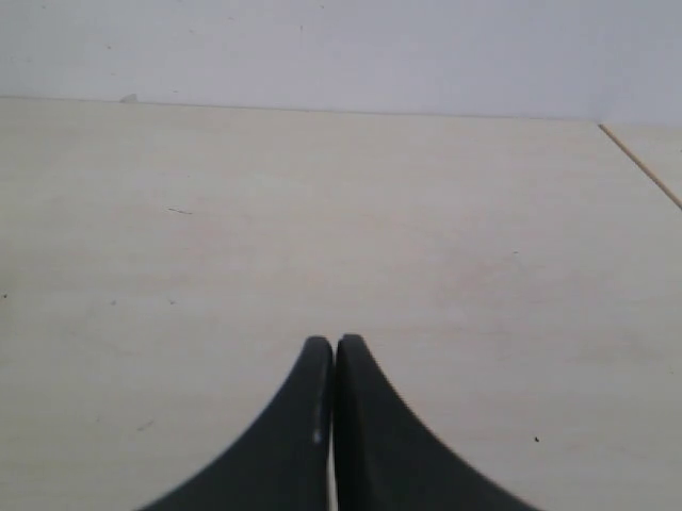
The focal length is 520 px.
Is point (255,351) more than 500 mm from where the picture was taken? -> no
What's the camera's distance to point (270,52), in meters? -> 0.634 m
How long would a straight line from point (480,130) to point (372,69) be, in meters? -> 0.155 m
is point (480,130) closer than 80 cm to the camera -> yes
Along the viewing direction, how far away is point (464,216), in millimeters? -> 493 mm
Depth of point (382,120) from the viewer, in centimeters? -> 67.2 cm
